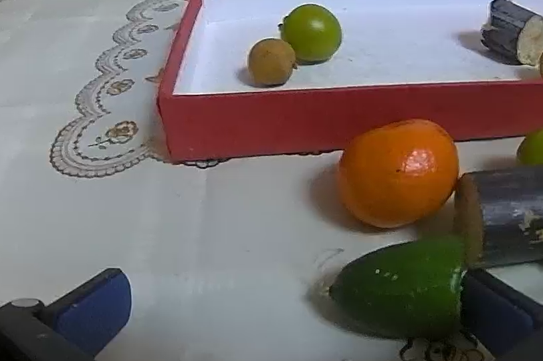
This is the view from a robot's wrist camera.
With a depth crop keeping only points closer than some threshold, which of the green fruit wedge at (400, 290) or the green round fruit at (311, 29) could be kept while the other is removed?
the green fruit wedge
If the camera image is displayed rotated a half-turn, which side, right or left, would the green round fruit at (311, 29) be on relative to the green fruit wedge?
right
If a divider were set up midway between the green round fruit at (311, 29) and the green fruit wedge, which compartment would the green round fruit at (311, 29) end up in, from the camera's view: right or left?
left
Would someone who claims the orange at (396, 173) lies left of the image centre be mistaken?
yes
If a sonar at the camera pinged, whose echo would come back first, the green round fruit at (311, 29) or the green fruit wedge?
the green fruit wedge
